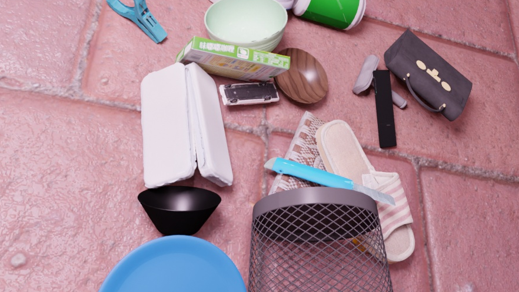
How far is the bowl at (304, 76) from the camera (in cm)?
102.1
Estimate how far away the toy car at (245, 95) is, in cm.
96.5
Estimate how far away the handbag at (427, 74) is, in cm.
105.6
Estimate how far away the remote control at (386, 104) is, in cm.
104.7
